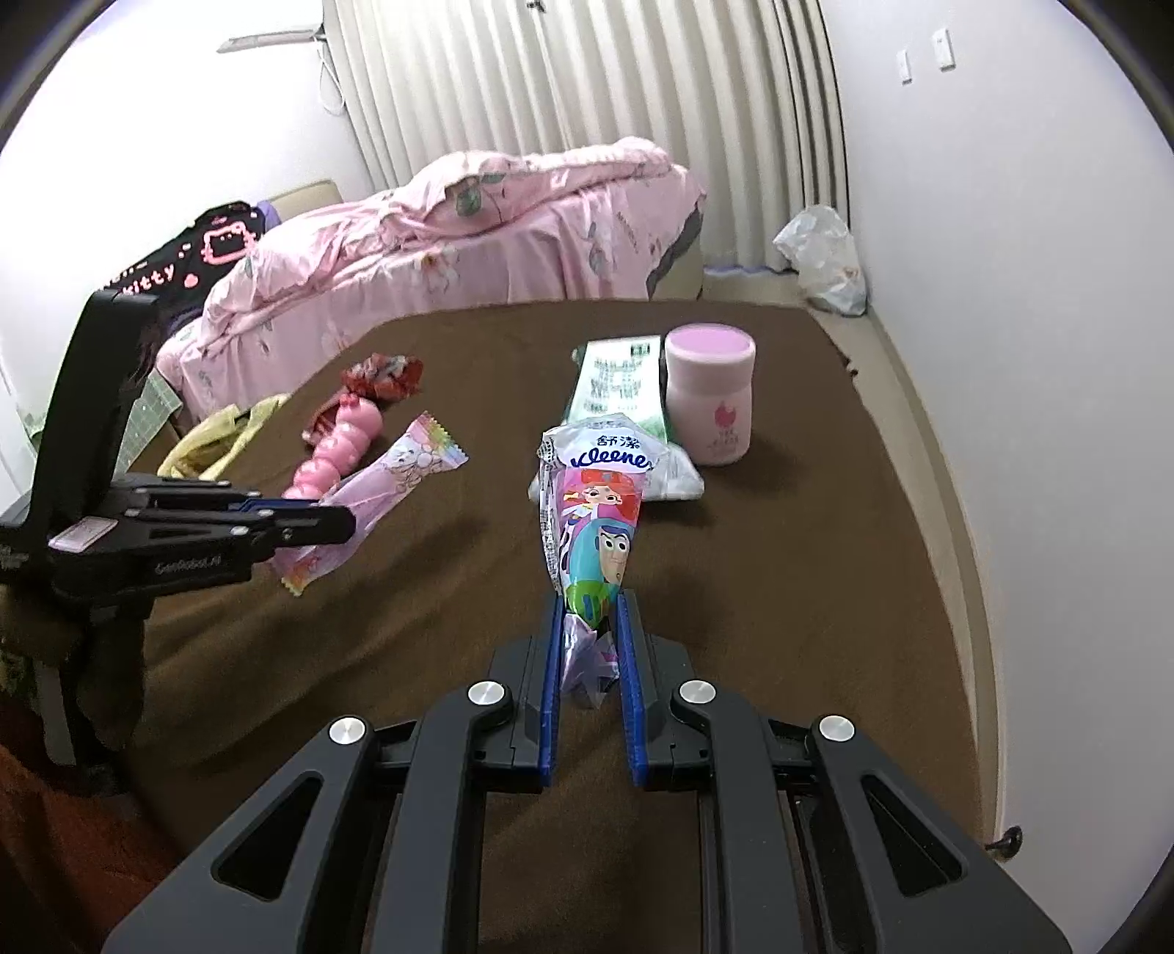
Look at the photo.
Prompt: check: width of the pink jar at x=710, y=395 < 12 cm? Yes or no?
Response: yes

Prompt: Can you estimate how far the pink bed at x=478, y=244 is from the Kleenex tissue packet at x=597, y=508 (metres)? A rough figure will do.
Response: 0.57 m

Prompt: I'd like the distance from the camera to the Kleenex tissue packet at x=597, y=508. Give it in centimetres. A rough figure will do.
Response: 13 cm

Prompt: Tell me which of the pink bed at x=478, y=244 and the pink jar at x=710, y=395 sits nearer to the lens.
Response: the pink jar

